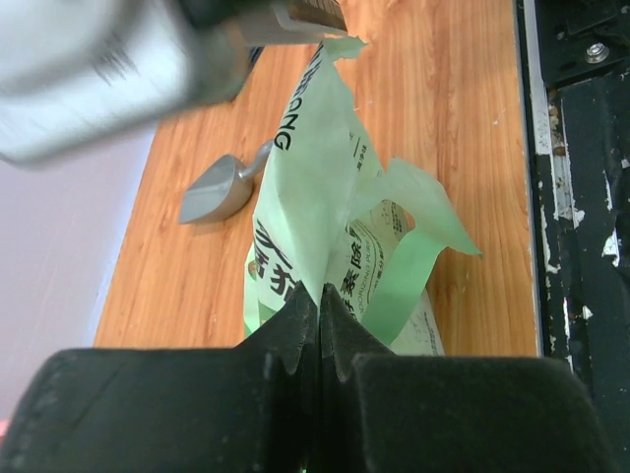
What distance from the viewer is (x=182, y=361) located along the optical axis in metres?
0.03

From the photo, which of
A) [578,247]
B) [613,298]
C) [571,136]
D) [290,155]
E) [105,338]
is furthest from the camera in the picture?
[105,338]

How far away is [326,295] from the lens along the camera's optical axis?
0.404ft

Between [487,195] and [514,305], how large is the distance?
8.7 centimetres

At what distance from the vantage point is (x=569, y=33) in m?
0.29

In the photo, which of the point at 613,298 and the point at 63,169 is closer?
the point at 613,298

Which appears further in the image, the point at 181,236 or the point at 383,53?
the point at 181,236

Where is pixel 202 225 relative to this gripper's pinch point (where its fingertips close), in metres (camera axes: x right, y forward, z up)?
(-0.173, 0.412, 0.040)

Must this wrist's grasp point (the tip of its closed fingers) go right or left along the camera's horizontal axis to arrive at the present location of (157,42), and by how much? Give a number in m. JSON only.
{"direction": "left", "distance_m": 0.020}

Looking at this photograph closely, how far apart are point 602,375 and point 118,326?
0.65 m

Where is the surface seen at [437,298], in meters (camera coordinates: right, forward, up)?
(0.089, 0.294, -0.044)

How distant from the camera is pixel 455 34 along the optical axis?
36.9 cm

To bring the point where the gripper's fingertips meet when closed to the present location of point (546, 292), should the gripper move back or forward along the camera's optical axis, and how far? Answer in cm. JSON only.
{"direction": "forward", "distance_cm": 9.9}

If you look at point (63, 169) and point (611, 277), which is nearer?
point (611, 277)

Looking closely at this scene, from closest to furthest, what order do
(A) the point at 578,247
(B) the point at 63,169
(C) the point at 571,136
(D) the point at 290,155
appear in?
(D) the point at 290,155
(A) the point at 578,247
(C) the point at 571,136
(B) the point at 63,169

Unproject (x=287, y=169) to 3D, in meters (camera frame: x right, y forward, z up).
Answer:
(-0.012, 0.144, 0.026)

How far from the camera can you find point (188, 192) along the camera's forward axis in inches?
21.81

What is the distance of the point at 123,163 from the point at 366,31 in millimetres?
568

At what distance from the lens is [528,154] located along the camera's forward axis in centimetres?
28.6

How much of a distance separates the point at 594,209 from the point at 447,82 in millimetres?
178

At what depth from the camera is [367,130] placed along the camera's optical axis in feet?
1.32

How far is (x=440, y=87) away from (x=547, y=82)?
9.6 cm

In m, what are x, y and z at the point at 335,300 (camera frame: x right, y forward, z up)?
(0.004, 0.119, -0.018)

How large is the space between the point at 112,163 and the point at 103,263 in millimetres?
202

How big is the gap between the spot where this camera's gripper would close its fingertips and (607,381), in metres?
0.18

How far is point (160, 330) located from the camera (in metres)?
0.54

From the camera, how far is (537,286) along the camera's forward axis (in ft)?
0.83
